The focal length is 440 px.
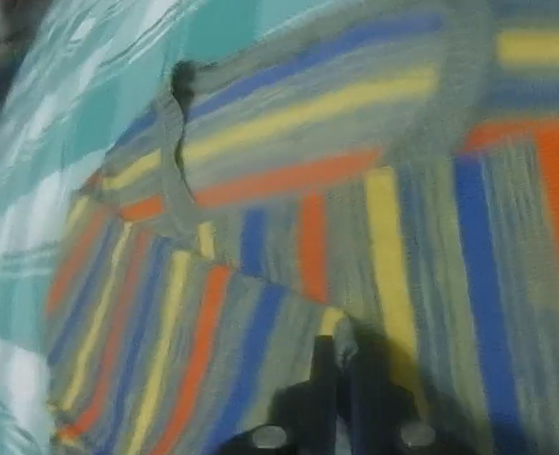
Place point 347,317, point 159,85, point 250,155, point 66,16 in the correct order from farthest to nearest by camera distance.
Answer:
point 66,16
point 159,85
point 250,155
point 347,317

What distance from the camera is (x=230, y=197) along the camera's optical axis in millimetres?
157

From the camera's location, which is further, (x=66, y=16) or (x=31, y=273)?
(x=66, y=16)

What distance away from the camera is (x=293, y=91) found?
148mm

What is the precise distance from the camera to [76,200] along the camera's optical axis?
281mm

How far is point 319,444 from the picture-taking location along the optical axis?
7.6 centimetres

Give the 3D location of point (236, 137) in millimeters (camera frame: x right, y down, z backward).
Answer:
(-17, -34, -165)

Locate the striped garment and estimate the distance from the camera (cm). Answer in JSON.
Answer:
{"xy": [547, 189], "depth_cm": 8.1}

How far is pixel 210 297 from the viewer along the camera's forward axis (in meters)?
0.146

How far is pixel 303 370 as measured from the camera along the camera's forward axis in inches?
4.45

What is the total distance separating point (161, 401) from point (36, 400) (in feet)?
0.629

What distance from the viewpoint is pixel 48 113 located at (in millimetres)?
511

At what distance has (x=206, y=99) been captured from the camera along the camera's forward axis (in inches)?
7.49

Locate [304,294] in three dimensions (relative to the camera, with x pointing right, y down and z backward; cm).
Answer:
(0.7, 1.9, -12.1)

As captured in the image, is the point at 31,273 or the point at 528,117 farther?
the point at 31,273

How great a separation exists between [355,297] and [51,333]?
0.753ft

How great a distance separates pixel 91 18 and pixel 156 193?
55.4 centimetres
